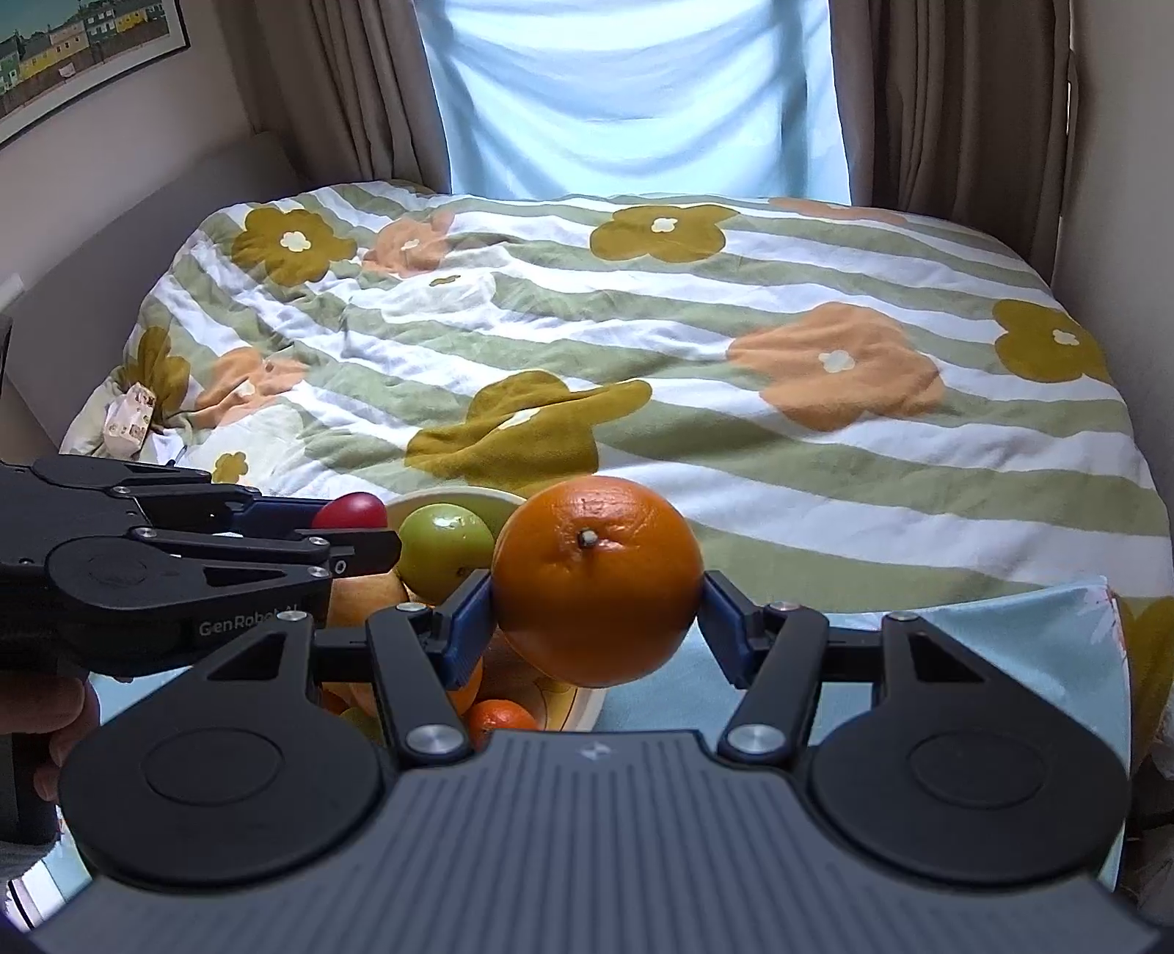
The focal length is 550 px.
With a depth crop keeping only points farther than some threshold, which of the green apple or the dimpled orange @ (596, 571) could be kept while the other is removed?
The green apple
Using a camera frame where z increases straight out from the lens, is the z value of the dimpled orange @ (596, 571) larger than that of the green apple?
No
